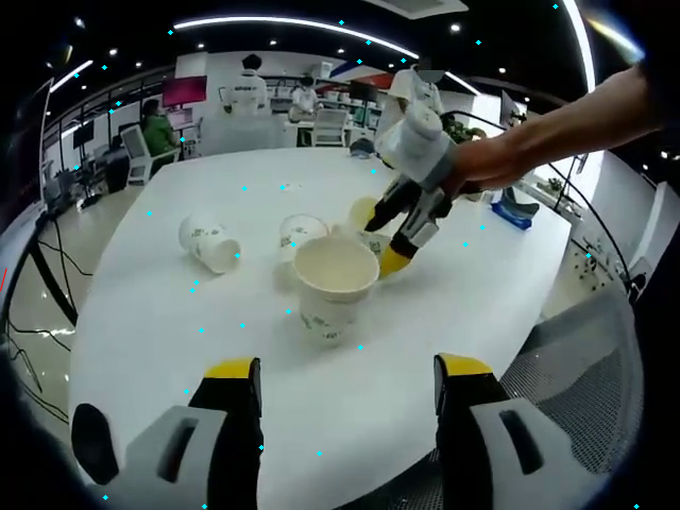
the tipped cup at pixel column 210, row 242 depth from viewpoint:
259 mm
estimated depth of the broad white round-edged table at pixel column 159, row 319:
204 mm
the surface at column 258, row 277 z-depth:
296 mm
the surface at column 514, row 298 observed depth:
328 mm
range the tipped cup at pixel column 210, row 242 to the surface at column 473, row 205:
800 mm
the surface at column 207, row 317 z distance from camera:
228 mm
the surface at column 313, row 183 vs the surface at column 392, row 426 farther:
The surface at column 313, row 183
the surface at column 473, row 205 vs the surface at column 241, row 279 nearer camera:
The surface at column 241, row 279
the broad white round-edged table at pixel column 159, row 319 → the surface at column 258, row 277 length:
157 mm
